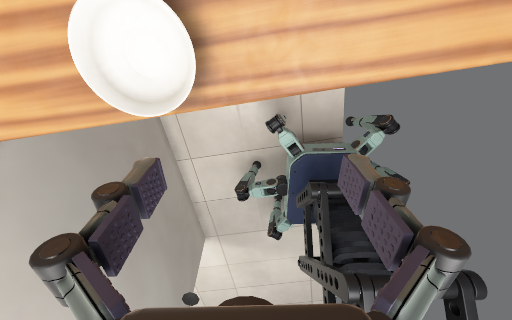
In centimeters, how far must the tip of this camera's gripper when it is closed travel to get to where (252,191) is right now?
88.5

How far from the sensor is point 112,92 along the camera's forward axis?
305 millimetres

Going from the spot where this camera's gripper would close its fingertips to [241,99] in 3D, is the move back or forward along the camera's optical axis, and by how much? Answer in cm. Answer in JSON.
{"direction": "forward", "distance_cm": 20.8}

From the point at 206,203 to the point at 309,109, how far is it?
2.625 ft

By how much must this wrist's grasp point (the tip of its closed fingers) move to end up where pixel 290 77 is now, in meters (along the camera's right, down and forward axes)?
(0.052, -0.126, 0.192)

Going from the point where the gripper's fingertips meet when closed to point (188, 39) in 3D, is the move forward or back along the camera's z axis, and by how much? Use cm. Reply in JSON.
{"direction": "forward", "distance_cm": 12.1}

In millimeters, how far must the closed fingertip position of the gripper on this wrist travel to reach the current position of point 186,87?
207

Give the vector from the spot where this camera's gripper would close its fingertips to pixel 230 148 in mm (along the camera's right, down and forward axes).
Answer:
(-131, -67, 1057)

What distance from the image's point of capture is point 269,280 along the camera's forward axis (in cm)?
177.7

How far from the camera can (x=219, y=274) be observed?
173.1 centimetres

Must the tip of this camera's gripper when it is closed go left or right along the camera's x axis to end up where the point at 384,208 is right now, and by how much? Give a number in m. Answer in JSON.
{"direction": "right", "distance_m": 0.055}

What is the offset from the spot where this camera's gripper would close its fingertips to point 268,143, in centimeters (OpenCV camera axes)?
(6.7, -9.2, 104.5)

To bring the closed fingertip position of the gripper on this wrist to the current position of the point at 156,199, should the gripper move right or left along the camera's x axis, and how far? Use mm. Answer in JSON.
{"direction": "left", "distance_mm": 54}

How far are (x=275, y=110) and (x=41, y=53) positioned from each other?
0.879 m

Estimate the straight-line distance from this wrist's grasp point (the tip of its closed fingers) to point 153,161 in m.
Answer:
0.056

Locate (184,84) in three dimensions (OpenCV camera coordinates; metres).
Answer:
(-0.097, -0.102, 0.312)

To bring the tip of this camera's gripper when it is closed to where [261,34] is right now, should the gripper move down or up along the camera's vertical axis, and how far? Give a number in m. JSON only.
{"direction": "up", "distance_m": 0.173}

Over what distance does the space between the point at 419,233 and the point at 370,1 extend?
1.037ft

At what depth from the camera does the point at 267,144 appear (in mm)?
1188

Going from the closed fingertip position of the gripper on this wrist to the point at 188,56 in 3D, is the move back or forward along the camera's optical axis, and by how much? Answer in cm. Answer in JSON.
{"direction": "forward", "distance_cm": 15.7}
